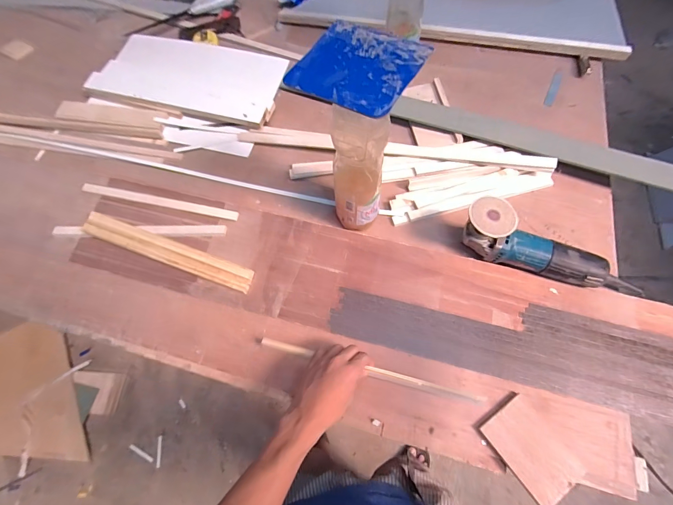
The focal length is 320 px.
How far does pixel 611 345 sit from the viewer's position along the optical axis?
55.0 centimetres

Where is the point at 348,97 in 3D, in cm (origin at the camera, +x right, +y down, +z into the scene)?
(1.3, -16.5, 34.7)

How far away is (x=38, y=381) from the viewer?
140.5 centimetres

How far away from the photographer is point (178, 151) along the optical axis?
0.77m

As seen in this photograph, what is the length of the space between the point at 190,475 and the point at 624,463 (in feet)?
4.49

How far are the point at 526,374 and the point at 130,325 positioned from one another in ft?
2.32

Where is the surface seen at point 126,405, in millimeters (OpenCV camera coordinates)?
(-865, 630, 1339)

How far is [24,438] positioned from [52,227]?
1.21m

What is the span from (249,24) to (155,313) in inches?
34.48

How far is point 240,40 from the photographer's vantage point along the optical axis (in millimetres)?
941

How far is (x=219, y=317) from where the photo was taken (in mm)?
598

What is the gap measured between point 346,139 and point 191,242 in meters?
0.39

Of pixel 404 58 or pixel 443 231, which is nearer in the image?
pixel 404 58

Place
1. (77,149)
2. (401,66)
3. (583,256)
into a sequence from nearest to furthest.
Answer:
(401,66), (583,256), (77,149)

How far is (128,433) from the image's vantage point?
4.225 feet

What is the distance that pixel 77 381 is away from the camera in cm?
135.9

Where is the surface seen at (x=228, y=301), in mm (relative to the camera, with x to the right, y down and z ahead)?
(-202, 91, 609)

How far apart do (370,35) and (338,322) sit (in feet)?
1.44

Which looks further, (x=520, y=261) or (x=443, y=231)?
(x=443, y=231)

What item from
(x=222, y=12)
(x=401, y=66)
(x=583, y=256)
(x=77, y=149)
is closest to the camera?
(x=401, y=66)

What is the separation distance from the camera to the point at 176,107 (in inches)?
31.68

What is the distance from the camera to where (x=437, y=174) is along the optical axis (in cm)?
69.2
